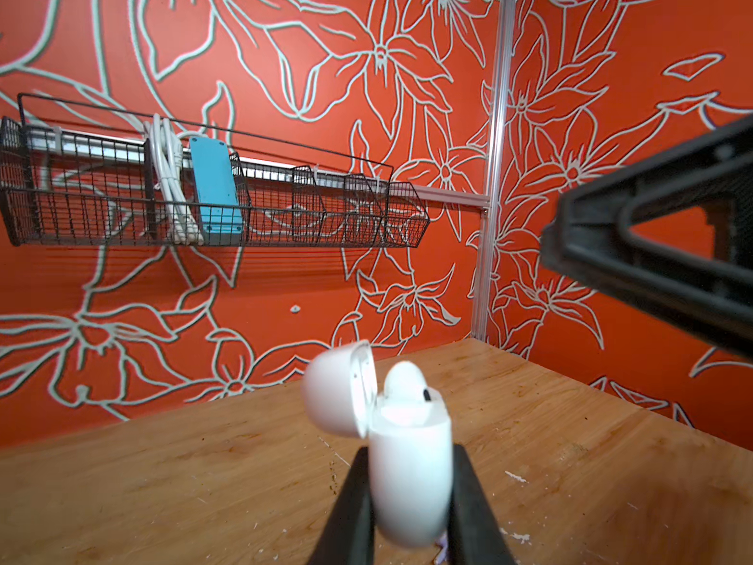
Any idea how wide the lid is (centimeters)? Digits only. 2.0
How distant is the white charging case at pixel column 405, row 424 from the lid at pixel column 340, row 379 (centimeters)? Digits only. 1.9
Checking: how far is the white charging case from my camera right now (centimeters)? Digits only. 7.8
